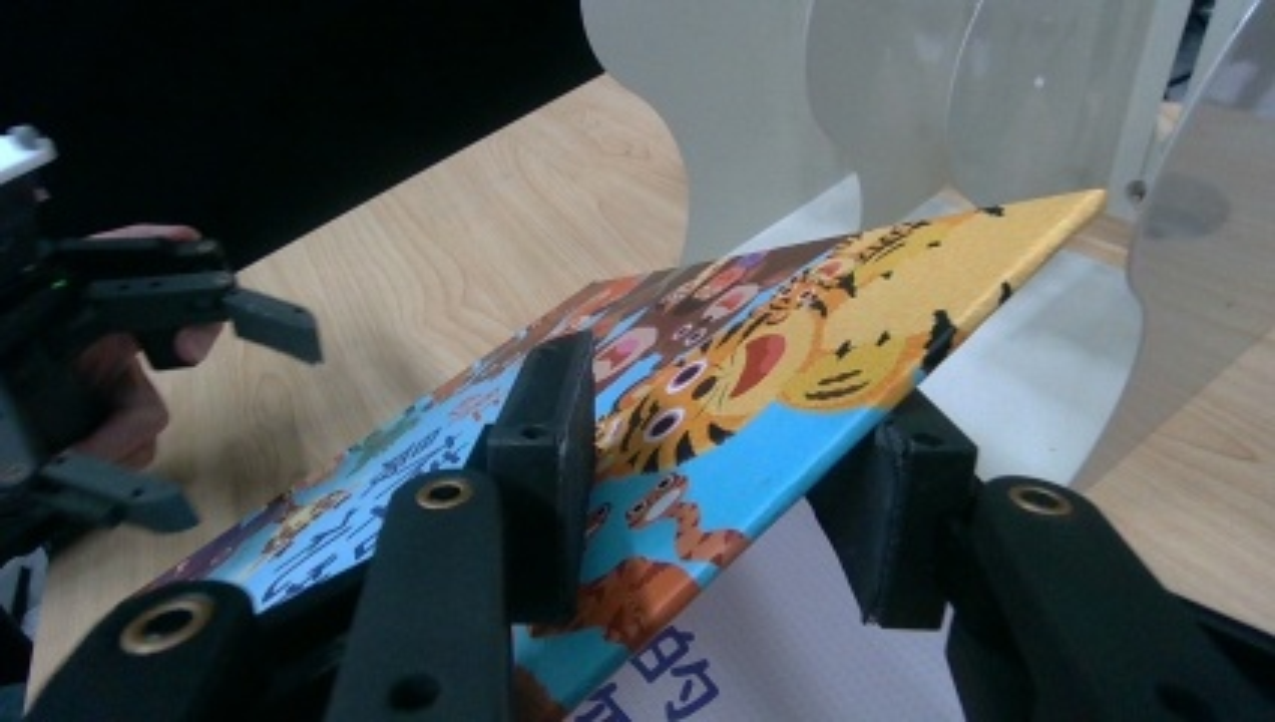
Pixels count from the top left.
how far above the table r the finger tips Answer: 13.0 centimetres
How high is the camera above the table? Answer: 21.5 centimetres
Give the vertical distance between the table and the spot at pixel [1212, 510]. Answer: 0.0 centimetres
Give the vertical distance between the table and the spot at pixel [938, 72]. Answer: 8.7 centimetres
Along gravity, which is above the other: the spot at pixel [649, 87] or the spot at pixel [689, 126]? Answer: the spot at pixel [649, 87]
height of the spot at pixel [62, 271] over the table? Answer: 12.9 centimetres
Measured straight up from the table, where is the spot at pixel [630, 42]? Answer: 12.1 centimetres
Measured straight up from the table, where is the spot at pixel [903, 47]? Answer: 10.4 centimetres
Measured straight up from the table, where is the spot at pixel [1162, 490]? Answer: 0.0 centimetres
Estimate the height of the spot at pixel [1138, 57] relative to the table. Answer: 8.7 centimetres
